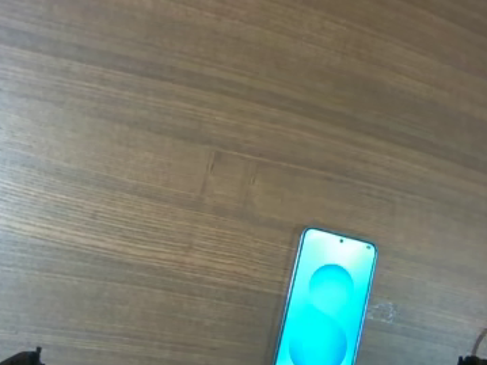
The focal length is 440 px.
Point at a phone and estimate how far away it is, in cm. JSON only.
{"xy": [335, 258], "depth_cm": 37.6}
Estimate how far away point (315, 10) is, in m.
0.392
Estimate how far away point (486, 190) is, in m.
0.430
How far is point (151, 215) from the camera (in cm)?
34.7
